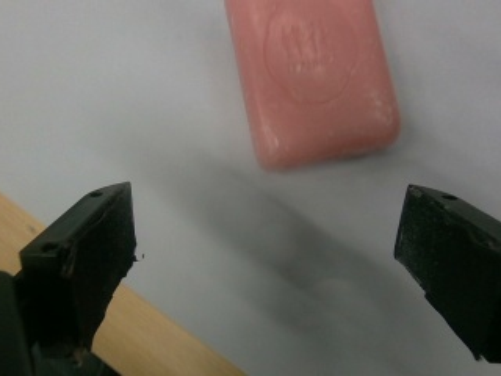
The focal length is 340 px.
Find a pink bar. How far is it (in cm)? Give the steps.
Position in the image: (313, 77)
Edge pixels: (243, 88), (385, 59)
Span in pixels = √((385 - 243)² + (88 - 59)²) = 145 px
Actual span ≈ 5.2 cm
Depth = focal length × actual span / span in pixels = 340 × 5.2 / 145 = 12.2 cm
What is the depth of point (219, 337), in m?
0.152
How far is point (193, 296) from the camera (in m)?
0.154
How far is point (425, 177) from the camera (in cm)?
14.4
